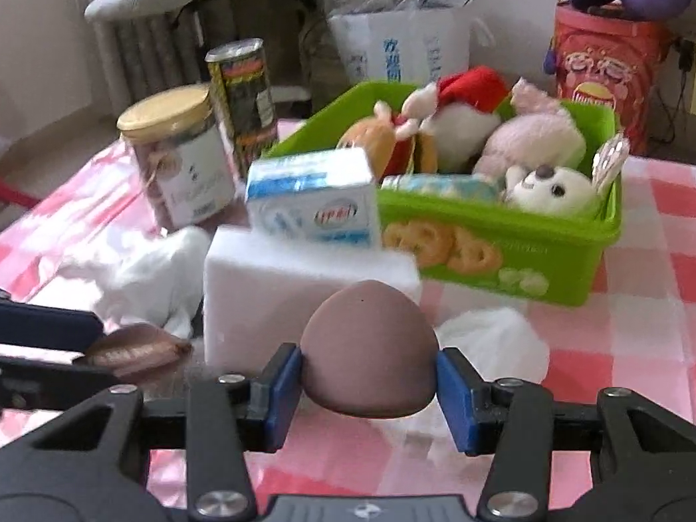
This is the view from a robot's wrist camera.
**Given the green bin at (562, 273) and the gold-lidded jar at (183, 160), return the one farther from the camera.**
the gold-lidded jar

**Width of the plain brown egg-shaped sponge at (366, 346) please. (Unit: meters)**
0.037 meters

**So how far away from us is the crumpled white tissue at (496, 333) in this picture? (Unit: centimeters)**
22.9 centimeters

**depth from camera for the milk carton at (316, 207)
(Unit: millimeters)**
237 millimeters

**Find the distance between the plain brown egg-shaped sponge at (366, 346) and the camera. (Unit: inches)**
5.1 inches

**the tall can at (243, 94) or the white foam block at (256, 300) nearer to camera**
the white foam block

